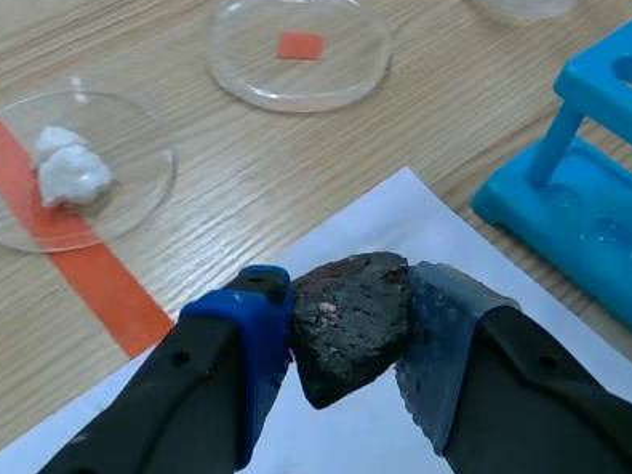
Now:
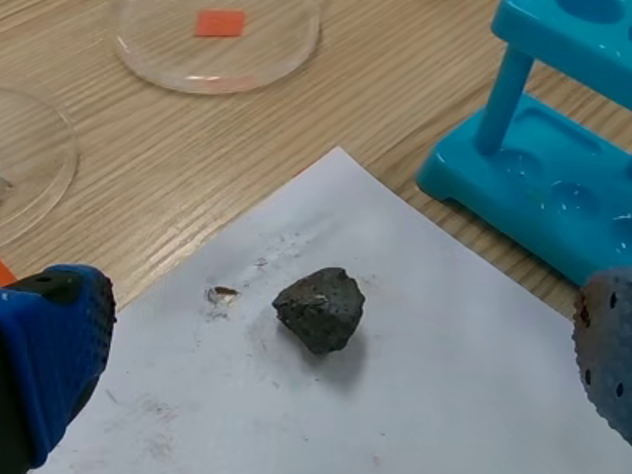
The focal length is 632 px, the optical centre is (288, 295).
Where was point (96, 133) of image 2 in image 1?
[191, 142]
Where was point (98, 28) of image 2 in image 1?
[191, 42]
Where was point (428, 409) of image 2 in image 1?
hidden
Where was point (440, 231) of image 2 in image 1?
[493, 248]
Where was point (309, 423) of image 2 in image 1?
[373, 409]
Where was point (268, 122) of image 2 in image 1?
[341, 141]
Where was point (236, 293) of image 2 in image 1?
hidden
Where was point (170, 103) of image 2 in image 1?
[255, 118]
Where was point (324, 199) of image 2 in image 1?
[390, 216]
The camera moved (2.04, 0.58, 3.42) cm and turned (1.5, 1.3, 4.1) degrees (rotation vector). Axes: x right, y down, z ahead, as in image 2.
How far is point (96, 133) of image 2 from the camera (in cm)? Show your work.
Match in image 1: (191, 142)
Lens distortion: small
With the camera's turn undone = (191, 142) rotated by (-1.5, -1.3, -4.1) degrees = (167, 167)
Disparity in x = 167 - 96 = 71 px
Pixels from centre = 167 - 288 = -121 px
Depth = (focal length × move right - pixels from centre × move ahead) / disparity = (632 × 2.04 - (-121) × 3.42) / 71 = (1289.28 - (-413.82)) / 71 = 1703.1 / 71 = 24.0 cm
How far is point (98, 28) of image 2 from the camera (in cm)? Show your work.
Match in image 1: (191, 42)
Lens distortion: small
With the camera's turn undone = (191, 42) rotated by (-1.5, -1.3, -4.1) degrees = (160, 68)
Disparity in x = 160 - 98 = 62 px
Pixels from centre = 160 - 288 = -128 px
Depth = (focal length × move right - pixels from centre × move ahead) / disparity = (632 × 2.04 - (-128) × 3.42) / 62 = (1289.28 - (-437.76)) / 62 = 1727.04 / 62 = 27.9 cm
